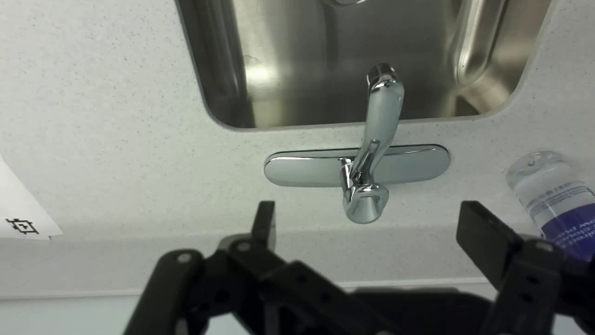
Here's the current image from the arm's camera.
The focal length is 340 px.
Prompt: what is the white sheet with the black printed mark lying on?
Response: the white sheet is lying on the speckled light countertop.

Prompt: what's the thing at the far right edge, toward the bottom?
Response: a clear bottle with a purple and white label

Prompt: distance the marked paper at <21, 204> and pixel <347, 266>
Give it in centimeters. Tell me briefly.
Response: About 52 centimetres.

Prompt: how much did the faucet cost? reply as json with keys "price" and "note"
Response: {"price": null, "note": "can't tell the price from a photo"}

